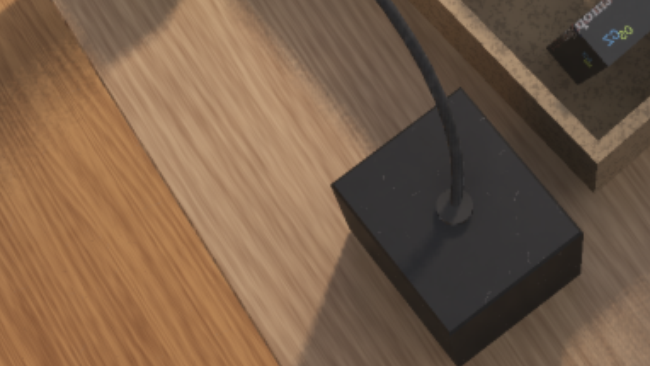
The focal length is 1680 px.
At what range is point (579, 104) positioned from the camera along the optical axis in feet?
4.000

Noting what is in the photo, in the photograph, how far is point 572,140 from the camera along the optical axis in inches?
44.99

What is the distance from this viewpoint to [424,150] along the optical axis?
110.3 centimetres

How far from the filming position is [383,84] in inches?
49.06

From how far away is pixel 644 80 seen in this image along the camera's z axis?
121.8 centimetres

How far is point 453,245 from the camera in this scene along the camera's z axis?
1.083m

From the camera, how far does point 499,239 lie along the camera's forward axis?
3.545 ft
